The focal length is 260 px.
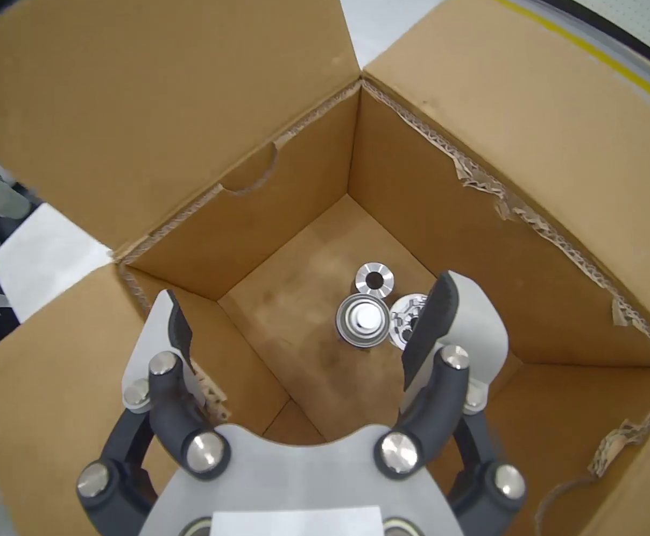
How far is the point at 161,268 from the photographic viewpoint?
200mm

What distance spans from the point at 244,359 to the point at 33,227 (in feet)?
1.33

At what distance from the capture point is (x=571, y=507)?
0.457 ft

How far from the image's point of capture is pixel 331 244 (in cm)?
32.8

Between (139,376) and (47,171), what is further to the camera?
(47,171)

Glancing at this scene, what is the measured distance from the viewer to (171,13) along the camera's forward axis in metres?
0.12

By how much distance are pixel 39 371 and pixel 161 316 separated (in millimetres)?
117

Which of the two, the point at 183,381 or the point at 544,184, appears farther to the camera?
the point at 544,184

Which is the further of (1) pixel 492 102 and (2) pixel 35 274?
(2) pixel 35 274

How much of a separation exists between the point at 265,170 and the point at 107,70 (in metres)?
0.11

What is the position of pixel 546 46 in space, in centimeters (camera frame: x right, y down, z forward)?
(16.9, -16.8, 18.0)

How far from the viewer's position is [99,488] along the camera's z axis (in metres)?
0.06

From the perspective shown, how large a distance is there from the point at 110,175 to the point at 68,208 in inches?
1.18

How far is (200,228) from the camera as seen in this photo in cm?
19.9

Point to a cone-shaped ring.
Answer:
(375, 277)

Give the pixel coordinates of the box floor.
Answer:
[300, 345]

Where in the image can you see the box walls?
(462, 205)

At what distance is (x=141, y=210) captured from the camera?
0.16 metres

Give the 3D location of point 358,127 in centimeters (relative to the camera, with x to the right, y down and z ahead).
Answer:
(3.0, -12.8, 23.8)

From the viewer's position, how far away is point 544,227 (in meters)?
0.17
